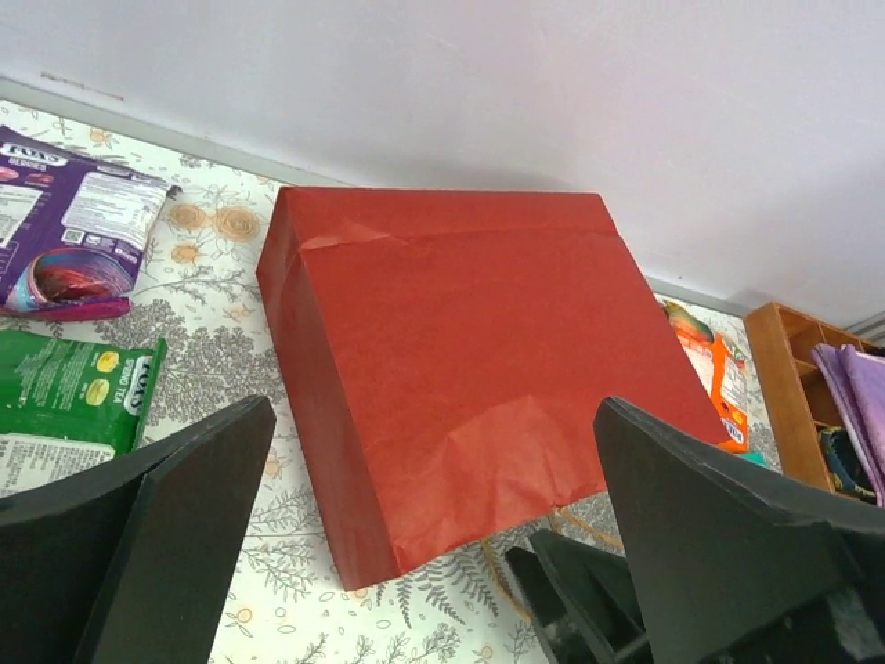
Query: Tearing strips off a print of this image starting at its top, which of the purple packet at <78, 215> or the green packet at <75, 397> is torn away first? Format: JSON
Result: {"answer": "the purple packet"}
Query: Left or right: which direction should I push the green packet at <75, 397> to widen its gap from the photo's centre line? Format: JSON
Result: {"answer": "left"}
